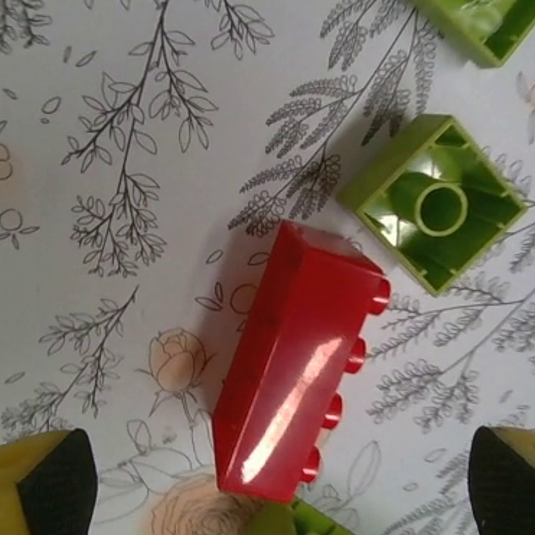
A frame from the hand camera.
Distance from the fingertips to the red brick located at (294,362): 3.6 cm.
